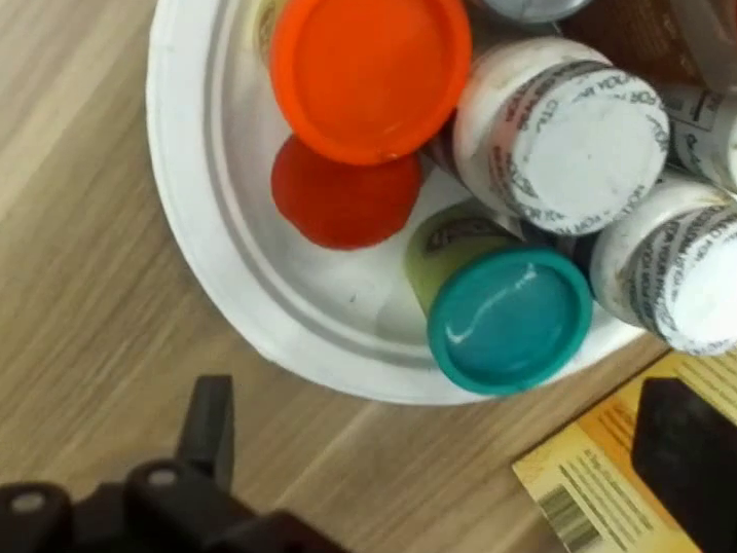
- From this vantage point, how far off is point <170, 259>, in cm?
- Estimated at 25.4 cm.
- distance camera point <348, 37>
Answer in cm.
- Depth: 18.3 cm.
- What is the direct line distance between point <170, 259> and point <348, 37>, in cm?
- Around 10.8 cm, point to point.
